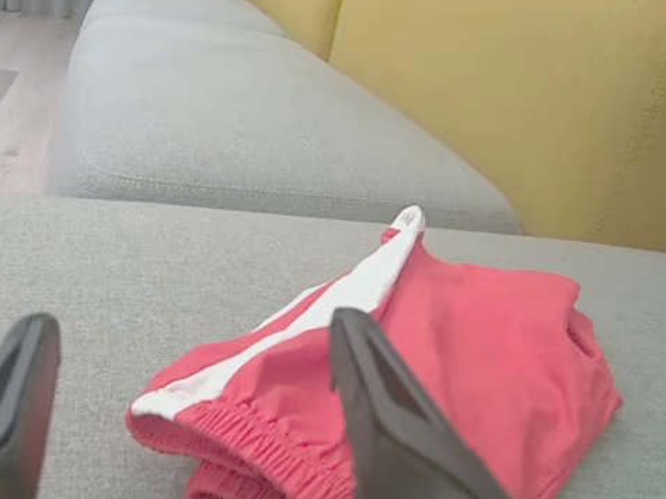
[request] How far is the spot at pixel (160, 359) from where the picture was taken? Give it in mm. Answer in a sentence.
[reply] The distance between the camera and the spot at pixel (160, 359) comes out to 346 millimetres.
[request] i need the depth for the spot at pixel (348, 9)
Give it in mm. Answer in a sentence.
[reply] The distance from the camera to the spot at pixel (348, 9) is 1629 millimetres.
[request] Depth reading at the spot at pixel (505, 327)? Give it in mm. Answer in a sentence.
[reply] The spot at pixel (505, 327) has a depth from the camera of 413 millimetres.
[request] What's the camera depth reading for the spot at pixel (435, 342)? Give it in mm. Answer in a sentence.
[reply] The camera sees the spot at pixel (435, 342) at a depth of 358 millimetres.
